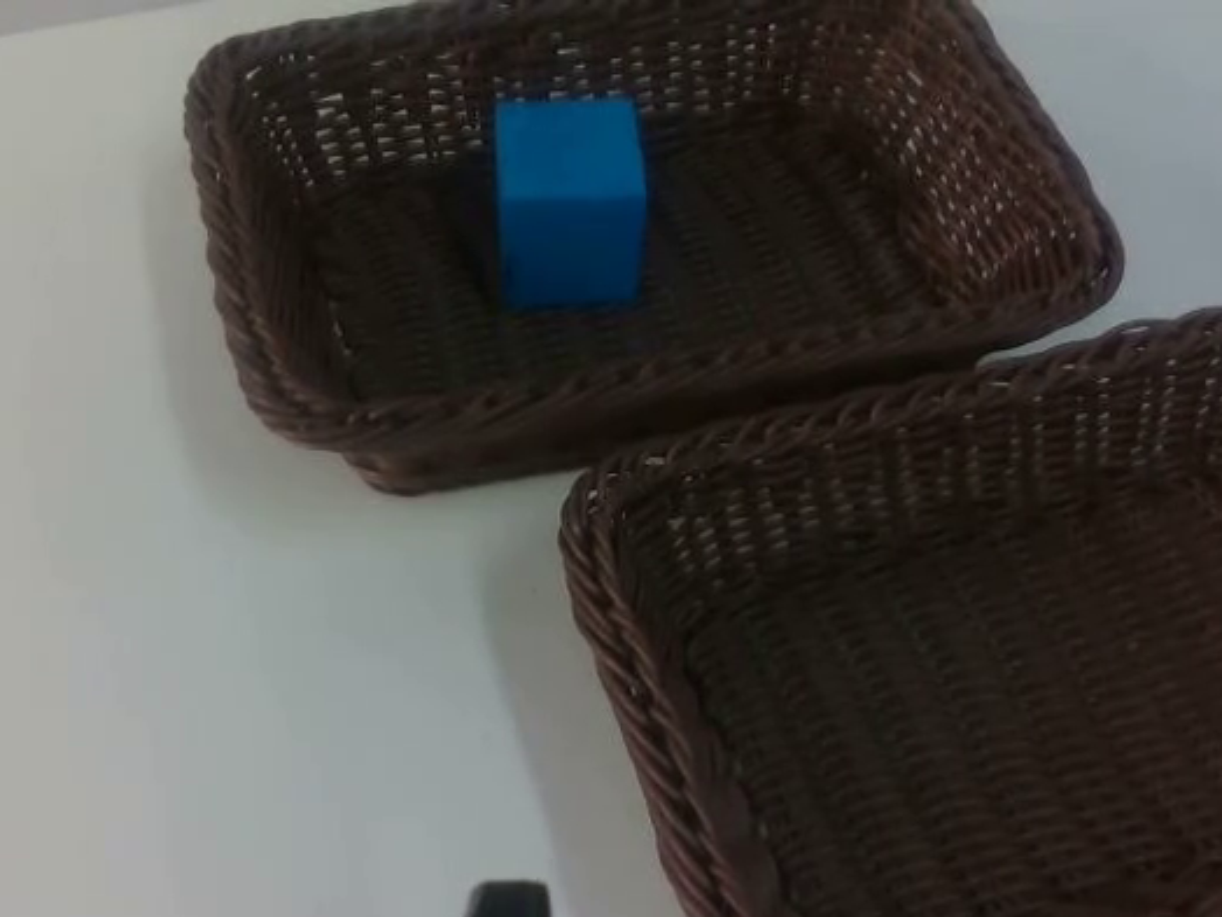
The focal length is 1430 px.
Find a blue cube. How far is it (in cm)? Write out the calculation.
Pixel: (570, 164)
Endpoints: (567, 100), (575, 303)
Size in the image = √((575 - 567)² + (303 - 100)²) = 203 px
Actual size ≈ 6.9 cm
Distance = focal length × actual size / size in the image = 1430 × 6.9 / 203 = 48.6 cm
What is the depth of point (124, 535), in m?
0.485
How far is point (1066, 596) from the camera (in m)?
0.467
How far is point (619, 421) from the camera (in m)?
0.449
